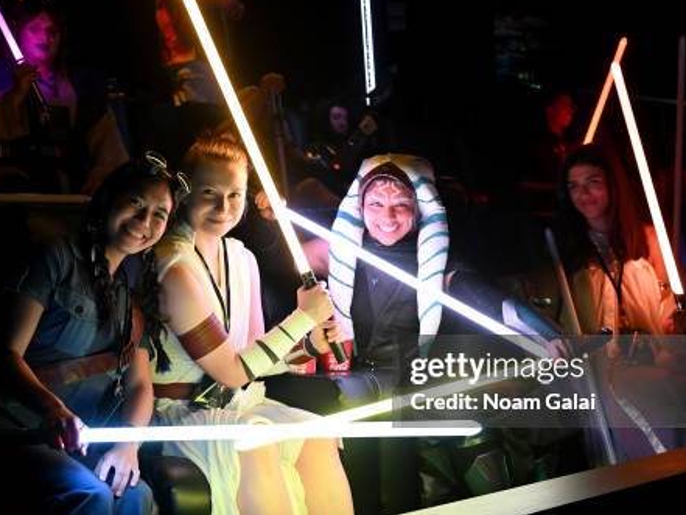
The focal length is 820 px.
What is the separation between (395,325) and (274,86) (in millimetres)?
1364

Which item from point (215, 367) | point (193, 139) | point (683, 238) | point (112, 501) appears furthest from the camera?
point (683, 238)

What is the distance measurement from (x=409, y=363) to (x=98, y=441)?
5.21 feet

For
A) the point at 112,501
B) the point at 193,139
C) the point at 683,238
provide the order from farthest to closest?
the point at 683,238, the point at 193,139, the point at 112,501

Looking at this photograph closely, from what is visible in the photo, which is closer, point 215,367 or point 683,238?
point 215,367

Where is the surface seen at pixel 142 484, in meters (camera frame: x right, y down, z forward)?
(-0.65, 0.73, 2.61)

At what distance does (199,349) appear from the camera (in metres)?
2.94

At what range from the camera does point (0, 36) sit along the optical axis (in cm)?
371

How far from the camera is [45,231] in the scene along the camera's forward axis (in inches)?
119

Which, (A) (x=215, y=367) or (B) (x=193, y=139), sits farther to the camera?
(B) (x=193, y=139)

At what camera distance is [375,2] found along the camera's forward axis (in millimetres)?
5877

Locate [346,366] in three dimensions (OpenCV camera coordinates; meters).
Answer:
(0.01, 0.46, 3.43)

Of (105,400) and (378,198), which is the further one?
(378,198)

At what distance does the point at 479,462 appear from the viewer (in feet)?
11.8

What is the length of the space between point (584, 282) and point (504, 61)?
10.8ft

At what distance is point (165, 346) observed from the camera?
9.72ft

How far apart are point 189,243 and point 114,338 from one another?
48cm

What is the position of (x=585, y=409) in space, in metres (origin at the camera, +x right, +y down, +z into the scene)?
(1.14, 0.71, 3.89)

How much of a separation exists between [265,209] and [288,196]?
0.68 m

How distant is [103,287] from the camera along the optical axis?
269 centimetres

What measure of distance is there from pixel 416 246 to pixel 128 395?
4.90 feet

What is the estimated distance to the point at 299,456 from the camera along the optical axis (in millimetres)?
3060

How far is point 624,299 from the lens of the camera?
4347mm
